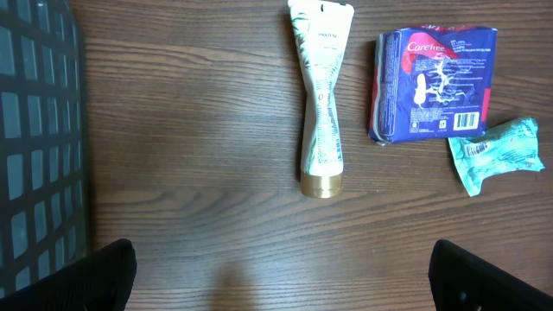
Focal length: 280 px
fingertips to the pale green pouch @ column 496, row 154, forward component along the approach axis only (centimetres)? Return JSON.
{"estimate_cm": 25.2}
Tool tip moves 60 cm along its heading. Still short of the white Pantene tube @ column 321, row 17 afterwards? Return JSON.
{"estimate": false}
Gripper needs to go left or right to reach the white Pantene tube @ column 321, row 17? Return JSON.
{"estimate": "right"}
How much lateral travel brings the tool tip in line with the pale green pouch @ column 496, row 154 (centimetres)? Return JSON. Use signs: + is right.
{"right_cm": 28.1}
